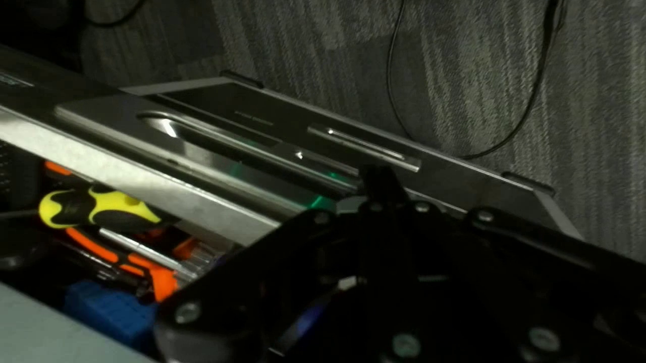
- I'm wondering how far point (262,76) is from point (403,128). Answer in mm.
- 429 millimeters
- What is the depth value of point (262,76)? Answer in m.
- 1.06 meters
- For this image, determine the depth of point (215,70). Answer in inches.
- 44 inches
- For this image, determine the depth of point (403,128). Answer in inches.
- 39 inches
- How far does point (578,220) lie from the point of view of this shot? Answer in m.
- 0.92 meters
